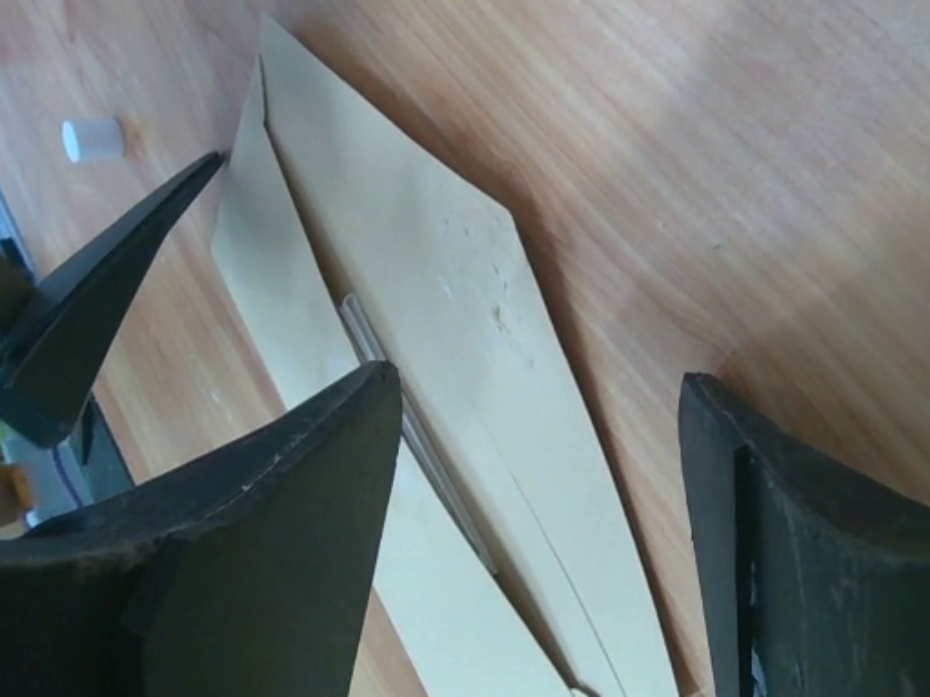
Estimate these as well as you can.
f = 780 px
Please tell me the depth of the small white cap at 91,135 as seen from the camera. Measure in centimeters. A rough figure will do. It's about 36 cm away.
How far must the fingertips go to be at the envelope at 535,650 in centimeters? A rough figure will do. 10 cm from the fingertips.
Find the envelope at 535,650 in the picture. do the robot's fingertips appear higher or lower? The robot's fingertips are higher in the picture.
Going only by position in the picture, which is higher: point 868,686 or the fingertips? The fingertips are higher in the picture.
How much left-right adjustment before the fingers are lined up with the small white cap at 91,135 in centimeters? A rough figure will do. Best guess: 22 cm to the left.
